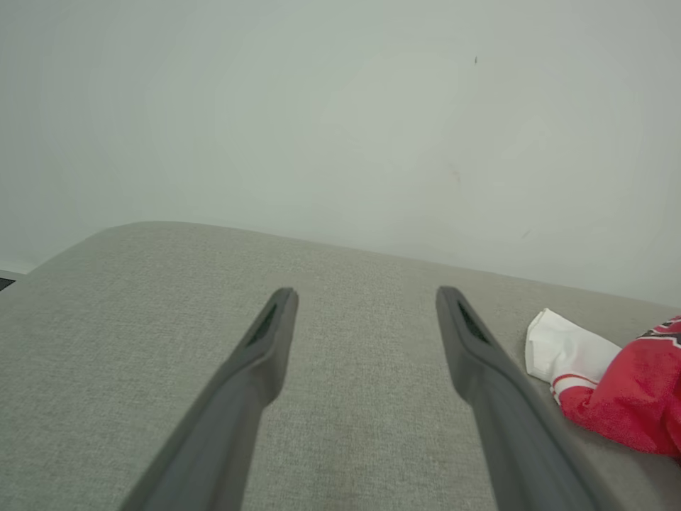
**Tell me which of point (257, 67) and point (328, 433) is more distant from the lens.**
Point (257, 67) is more distant.

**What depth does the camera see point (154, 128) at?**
About 23 inches.

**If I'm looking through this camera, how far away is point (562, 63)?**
Approximately 20 inches.

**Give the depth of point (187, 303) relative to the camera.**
Around 11 inches.

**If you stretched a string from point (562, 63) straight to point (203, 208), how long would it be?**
Roughly 24 inches in a straight line.

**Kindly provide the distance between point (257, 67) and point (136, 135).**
About 9 inches apart.

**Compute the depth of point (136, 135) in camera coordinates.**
About 23 inches.

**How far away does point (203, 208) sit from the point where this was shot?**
25 inches or so.

